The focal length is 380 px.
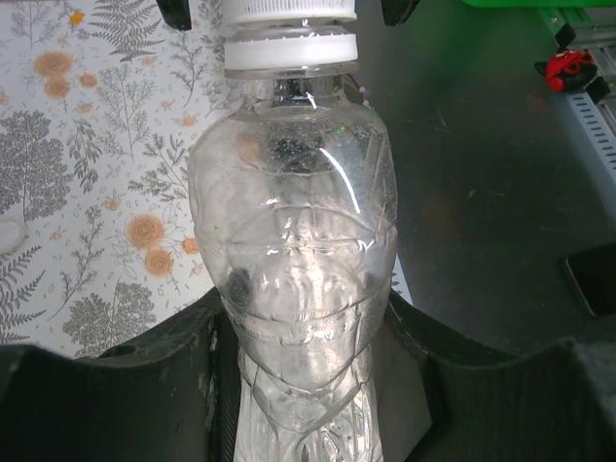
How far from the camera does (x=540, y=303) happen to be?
445 mm

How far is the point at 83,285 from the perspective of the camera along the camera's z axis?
397mm

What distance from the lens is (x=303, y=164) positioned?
3.22 inches

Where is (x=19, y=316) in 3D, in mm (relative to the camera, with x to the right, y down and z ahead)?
(-293, 87, 379)

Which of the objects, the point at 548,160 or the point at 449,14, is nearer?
the point at 548,160

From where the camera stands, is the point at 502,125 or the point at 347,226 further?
the point at 502,125

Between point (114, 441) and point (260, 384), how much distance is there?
0.045 m

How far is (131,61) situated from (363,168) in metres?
0.545

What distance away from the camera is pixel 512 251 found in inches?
18.42

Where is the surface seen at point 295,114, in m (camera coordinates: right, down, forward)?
(-0.003, -0.025, 0.083)

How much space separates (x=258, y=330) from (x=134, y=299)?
0.360m

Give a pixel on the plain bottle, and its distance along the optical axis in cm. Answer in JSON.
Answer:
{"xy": [297, 261], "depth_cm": 8.1}

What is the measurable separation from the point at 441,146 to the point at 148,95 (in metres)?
0.396

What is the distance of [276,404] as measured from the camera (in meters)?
0.093

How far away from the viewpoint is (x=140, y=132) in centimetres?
47.5

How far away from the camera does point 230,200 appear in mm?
84

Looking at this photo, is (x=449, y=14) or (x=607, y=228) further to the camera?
(x=449, y=14)

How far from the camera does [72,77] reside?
1.625 feet
